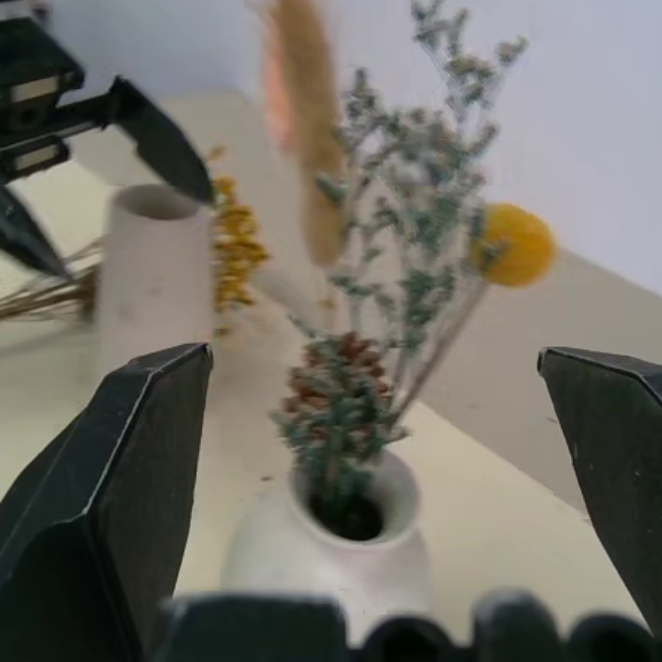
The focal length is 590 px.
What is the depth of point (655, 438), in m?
0.072
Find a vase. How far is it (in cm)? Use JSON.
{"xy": [284, 551], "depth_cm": 19.7}
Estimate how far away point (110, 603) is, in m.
0.061
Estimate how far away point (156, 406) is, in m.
0.074
